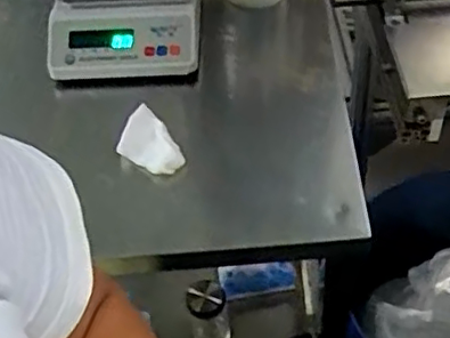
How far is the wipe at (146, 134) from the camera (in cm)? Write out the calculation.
Opposite edges: (128, 118), (180, 169)
Real size ≈ 8.6 cm
Size in the image = √((180 − 128)² + (169 − 118)²) = 73 px
Focal length ≈ 700 px
Distance from the camera = focal length × real size ÷ size in the image = 700 × 8.6 ÷ 73 = 82.5 cm
